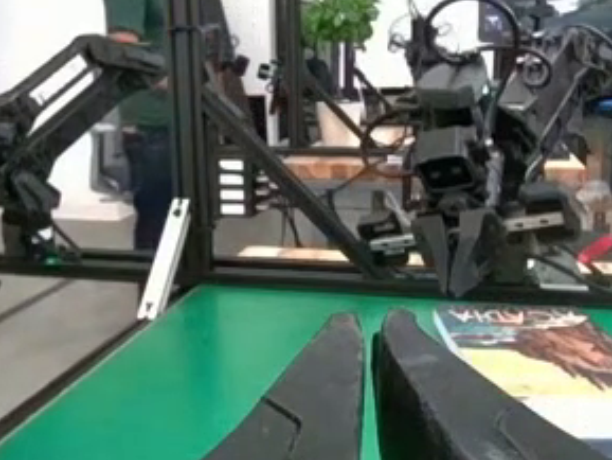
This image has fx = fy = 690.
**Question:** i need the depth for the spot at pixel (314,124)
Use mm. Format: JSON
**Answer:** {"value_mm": 2134}

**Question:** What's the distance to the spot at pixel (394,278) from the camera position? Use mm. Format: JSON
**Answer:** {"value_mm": 769}

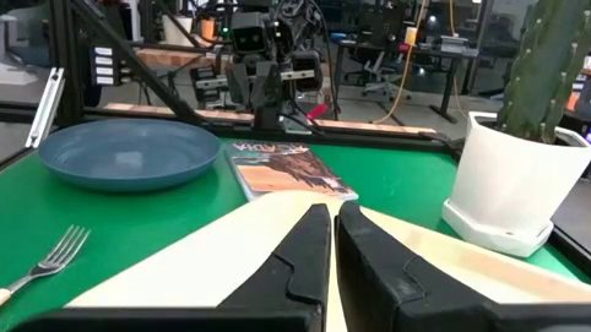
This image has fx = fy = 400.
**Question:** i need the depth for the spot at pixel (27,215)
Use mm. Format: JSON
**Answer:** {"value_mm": 442}

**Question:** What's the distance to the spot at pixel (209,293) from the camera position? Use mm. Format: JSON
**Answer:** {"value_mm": 352}

